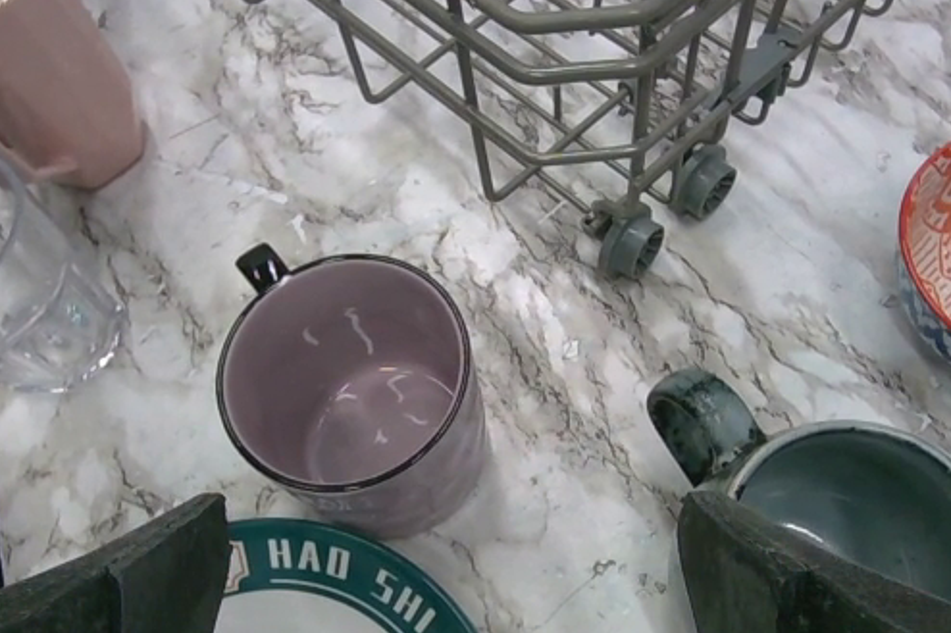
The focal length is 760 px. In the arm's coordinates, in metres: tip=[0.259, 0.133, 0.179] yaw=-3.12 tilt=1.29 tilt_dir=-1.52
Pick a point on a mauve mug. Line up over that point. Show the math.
Mauve mug: pixel (345, 381)
Where the gripper would land: (508, 625)
Gap right in the image ≈ -0.070 m
Gap up in the image ≈ 0.105 m
Image right, in the arm's axes = (cos(yaw), sin(yaw)) = (cos(-3.12), sin(-3.12)) = (-1.000, -0.022)
Image up, in the arm's axes = (-sin(yaw), cos(yaw)) = (0.022, -1.000)
Move = gap right · image right + gap up · image up = -0.070 · (-1.000, -0.022) + 0.105 · (0.022, -1.000) = (0.072, -0.103) m
New position = tip + move = (0.259, 0.133) + (0.072, -0.103) = (0.331, 0.030) m
Length of the move = √(0.072² + (-0.103)²) = 0.126 m
Already lined up (within 0.02 m)? 0.126 ≥ 0.02, so no
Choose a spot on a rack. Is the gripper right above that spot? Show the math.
Rack: pixel (603, 24)
Where the gripper would land: (508, 625)
Gap right in the image ≈ 0.039 m
Gap up in the image ≈ 0.142 m
Image right, in the arm's axes = (cos(yaw), sin(yaw)) = (cos(-3.12), sin(-3.12)) = (-1.000, -0.022)
Image up, in the arm's axes = (-sin(yaw), cos(yaw)) = (0.022, -1.000)
Move = gap right · image right + gap up · image up = 0.039 · (-1.000, -0.022) + 0.142 · (0.022, -1.000) = (-0.036, -0.143) m
New position = tip + move = (0.259, 0.133) + (-0.036, -0.143) = (0.223, -0.010) m
Length of the move = √((-0.036)² + (-0.143)²) = 0.147 m
Lined up (within 0.02 m)? 0.147 ≥ 0.02, so no
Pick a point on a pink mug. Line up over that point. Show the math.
Pink mug: pixel (68, 126)
Where the gripper would land: (508, 625)
Gap right in the image ≈ -0.207 m
Gap up in the image ≈ 0.233 m
Image right, in the arm's axes = (cos(yaw), sin(yaw)) = (cos(-3.12), sin(-3.12)) = (-1.000, -0.022)
Image up, in the arm's axes = (-sin(yaw), cos(yaw)) = (0.022, -1.000)
Move = gap right · image right + gap up · image up = -0.207 · (-1.000, -0.022) + 0.233 · (0.022, -1.000) = (0.212, -0.228) m
New position = tip + move = (0.259, 0.133) + (0.212, -0.228) = (0.471, -0.095) m
Length of the move = √(0.212² + (-0.228)²) = 0.311 m
Already lined up (within 0.02 m)? 0.311 ≥ 0.02, so no
